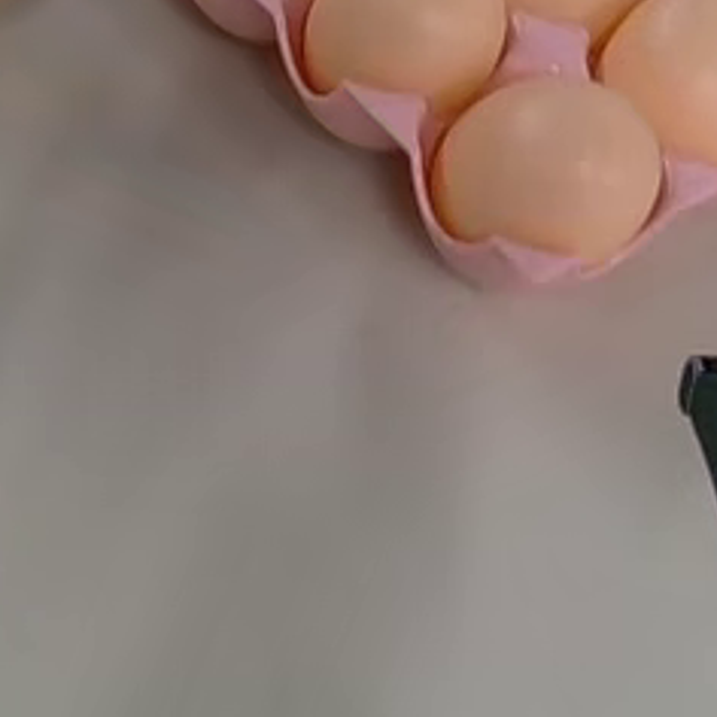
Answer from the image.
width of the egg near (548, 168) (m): 0.04
